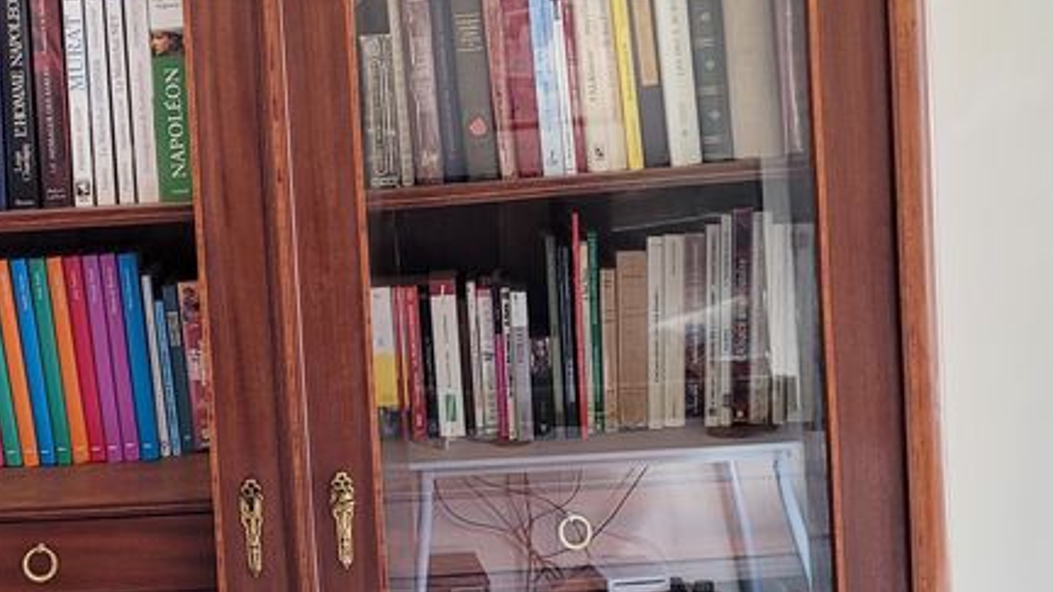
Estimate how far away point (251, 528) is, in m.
1.818
